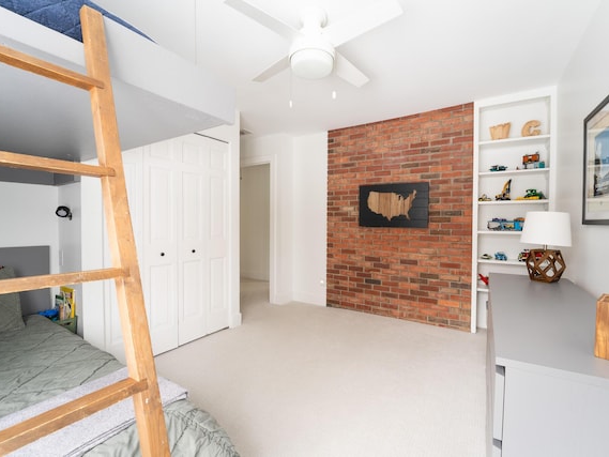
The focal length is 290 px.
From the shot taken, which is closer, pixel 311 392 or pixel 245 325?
pixel 311 392

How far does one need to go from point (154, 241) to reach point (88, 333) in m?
0.86

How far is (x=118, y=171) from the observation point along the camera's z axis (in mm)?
777

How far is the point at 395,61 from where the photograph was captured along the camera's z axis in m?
2.30

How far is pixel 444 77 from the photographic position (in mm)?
2565

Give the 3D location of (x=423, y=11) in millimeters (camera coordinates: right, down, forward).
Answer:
(720, -1313, 1733)

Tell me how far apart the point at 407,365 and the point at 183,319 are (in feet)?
7.11

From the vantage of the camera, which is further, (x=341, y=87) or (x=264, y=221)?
(x=264, y=221)

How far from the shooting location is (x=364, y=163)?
12.8 ft

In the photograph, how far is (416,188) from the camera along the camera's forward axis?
137 inches

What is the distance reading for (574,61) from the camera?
7.06ft

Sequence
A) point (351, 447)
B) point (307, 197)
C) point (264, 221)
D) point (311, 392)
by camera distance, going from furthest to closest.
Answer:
point (264, 221) → point (307, 197) → point (311, 392) → point (351, 447)

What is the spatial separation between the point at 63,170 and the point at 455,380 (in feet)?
8.68

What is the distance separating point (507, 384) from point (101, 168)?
1.30 meters

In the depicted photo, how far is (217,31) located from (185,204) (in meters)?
1.60

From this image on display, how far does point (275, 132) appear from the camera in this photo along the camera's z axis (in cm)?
427

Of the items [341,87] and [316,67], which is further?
[341,87]

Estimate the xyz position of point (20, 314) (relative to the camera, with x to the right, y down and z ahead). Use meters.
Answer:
(-2.01, 0.61, 2.13)

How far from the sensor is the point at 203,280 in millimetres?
3153

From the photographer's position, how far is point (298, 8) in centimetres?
171

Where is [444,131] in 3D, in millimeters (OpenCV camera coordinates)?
(1621, -1123, 3297)

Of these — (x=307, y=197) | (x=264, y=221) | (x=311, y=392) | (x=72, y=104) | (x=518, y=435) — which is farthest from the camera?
(x=264, y=221)

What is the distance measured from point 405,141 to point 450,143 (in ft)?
1.72
